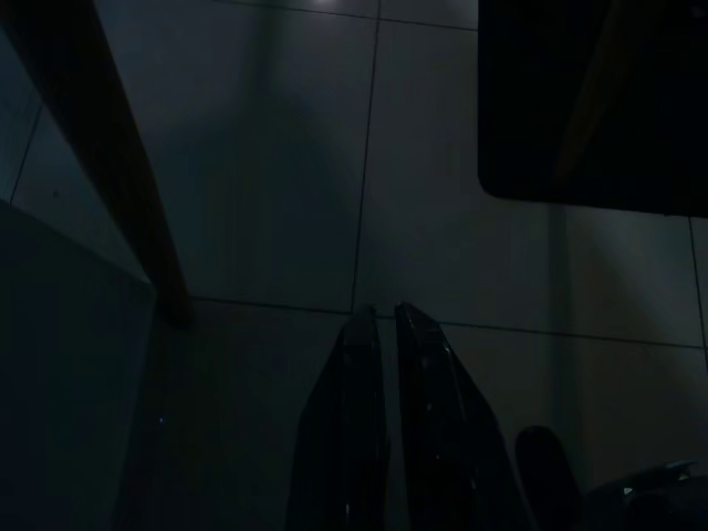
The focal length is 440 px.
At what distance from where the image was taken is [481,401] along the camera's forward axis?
0.245 ft

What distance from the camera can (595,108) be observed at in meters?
0.615

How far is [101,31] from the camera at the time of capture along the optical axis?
27.8 cm

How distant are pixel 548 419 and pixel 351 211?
459mm

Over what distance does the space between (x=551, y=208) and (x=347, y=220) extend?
0.364 meters

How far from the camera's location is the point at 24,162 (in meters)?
0.775

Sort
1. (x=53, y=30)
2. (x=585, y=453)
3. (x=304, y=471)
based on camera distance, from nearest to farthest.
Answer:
1. (x=304, y=471)
2. (x=53, y=30)
3. (x=585, y=453)

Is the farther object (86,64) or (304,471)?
(86,64)

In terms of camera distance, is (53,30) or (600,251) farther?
(600,251)

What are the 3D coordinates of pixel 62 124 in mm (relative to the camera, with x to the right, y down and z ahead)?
(-209, -104, 313)

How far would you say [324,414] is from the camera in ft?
0.243

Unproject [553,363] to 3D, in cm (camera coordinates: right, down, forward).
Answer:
(32.1, 15.1, 71.0)

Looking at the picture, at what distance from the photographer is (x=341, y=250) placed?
0.749 m

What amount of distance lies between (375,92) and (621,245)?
526 millimetres

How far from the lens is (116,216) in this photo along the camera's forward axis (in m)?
0.420

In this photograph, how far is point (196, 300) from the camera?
0.716 metres

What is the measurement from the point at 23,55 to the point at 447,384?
313 mm

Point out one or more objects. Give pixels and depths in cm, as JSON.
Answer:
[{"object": "table leg", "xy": [121, 177], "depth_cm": 37.1}]
